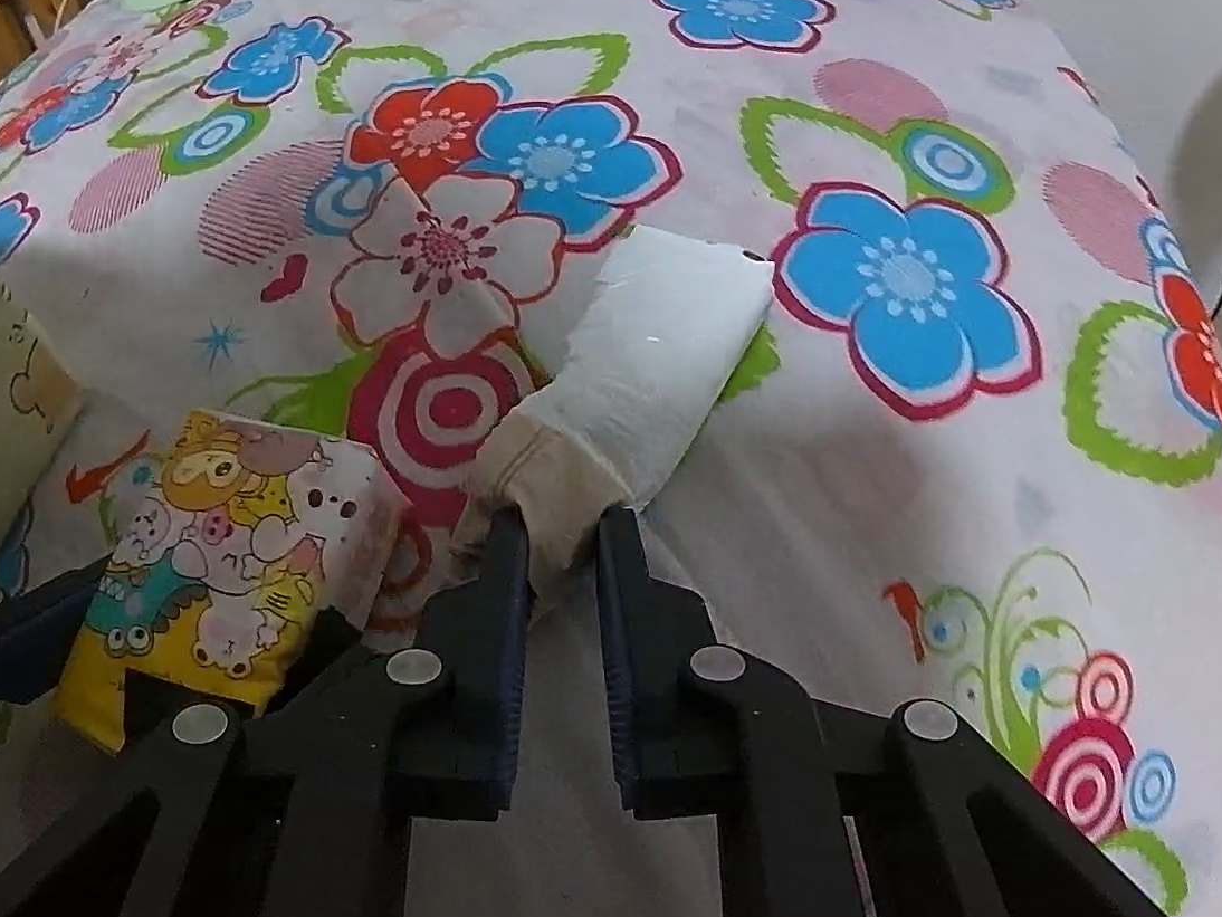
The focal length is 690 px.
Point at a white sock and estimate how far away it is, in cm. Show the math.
Position in the image: (656, 341)
Edges: (559, 365), (687, 450)
Size in pixels = √((687 − 559)² + (450 − 365)²) = 154 px
Physical size ≈ 3.1 cm
Depth = focal length × physical size / size in pixels = 690 × 3.1 / 154 = 13.9 cm
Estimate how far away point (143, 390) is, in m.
0.172
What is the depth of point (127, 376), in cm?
17.5
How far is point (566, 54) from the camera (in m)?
0.259
